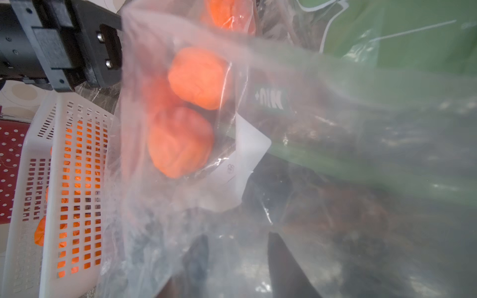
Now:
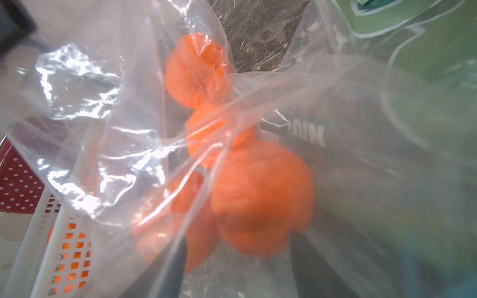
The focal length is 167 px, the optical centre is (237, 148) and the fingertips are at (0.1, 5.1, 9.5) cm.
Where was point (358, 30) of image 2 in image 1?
[304, 4]
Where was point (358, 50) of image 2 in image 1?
[304, 22]
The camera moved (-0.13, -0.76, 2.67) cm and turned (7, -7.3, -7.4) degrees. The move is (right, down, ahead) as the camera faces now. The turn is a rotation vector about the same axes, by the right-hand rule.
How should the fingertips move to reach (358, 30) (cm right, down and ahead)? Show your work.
In image 1: (304, 4)
Lens distortion: small
Corrected for the turn = (304, 4) rotated by (-7, 7.3, 7.4) degrees = (339, 39)
Parallax in x = 339 - 358 = -19 px
Pixels from centre = 339 - 237 = 102 px
Depth = (focal length * move right - pixels from centre * move ahead) / parallax = (167 * (-0.13) - 102 * 2.67) / (-19) = (-21.71 - 272.34) / (-19) = -294.05 / (-19) = 15.5 cm
Right of the camera ≈ 11.2 cm
Down from the camera ≈ -10.3 cm
Offset = (right, down, depth) - fingertips = (11.2, -10.3, 15.5) - (0.1, 5.1, 9.5) = (11.1, -15.4, 6.0) cm
Between the fingers? no
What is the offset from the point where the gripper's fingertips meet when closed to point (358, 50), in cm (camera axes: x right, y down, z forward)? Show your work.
In image 1: (304, 22)
Lens distortion: small
Corrected for the turn = (304, 22) rotated by (-7, 7.3, 7.4) degrees = (338, 55)
Parallax in x = 338 - 358 = -20 px
Pixels from centre = 338 - 237 = 101 px
Depth = (focal length * move right - pixels from centre * move ahead) / parallax = (167 * (-0.13) - 101 * 2.67) / (-20) = (-21.71 - 269.67) / (-20) = -291.38 / (-20) = 14.6 cm
Right of the camera ≈ 10.6 cm
Down from the camera ≈ -8.0 cm
Offset = (right, down, depth) - fingertips = (10.6, -8.0, 14.6) - (0.1, 5.1, 9.5) = (10.5, -13.1, 5.1) cm
Between the fingers? no
